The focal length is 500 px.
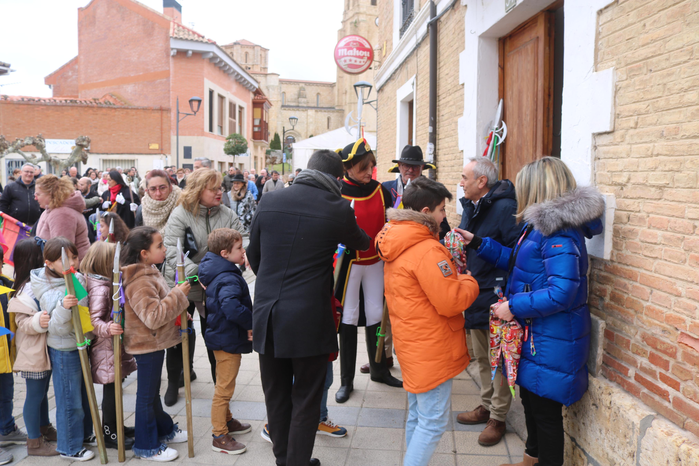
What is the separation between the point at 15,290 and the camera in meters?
3.33

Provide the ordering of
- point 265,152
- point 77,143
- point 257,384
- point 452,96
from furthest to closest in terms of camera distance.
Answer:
point 265,152
point 77,143
point 452,96
point 257,384

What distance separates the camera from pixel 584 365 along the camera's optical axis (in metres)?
2.74

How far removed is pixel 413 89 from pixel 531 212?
5754 mm

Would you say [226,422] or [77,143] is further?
[77,143]

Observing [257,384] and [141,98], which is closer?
[257,384]

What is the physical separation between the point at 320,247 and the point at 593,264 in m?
1.59

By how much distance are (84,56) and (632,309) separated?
31.3 m

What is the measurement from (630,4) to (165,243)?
135 inches

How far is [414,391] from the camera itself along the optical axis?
105 inches

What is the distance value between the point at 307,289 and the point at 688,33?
2.12 meters

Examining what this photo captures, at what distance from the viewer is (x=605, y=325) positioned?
2785mm

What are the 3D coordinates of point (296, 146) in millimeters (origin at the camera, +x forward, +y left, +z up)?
(22672, 2364, 3904)

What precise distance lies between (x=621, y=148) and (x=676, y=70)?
49 centimetres

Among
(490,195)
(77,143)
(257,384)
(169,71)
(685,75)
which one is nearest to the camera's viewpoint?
(685,75)

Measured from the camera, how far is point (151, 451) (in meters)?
3.26

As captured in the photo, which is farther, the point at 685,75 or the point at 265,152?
the point at 265,152

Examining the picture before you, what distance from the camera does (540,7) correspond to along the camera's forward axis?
4160mm

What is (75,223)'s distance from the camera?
17.3 feet

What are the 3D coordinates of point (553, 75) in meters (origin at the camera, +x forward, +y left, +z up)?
(4.21, -1.70, 1.32)

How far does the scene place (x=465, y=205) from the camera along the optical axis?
366 cm

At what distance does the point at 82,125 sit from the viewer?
23.8m

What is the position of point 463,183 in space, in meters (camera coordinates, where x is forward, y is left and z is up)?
(3.63, -0.82, 0.35)
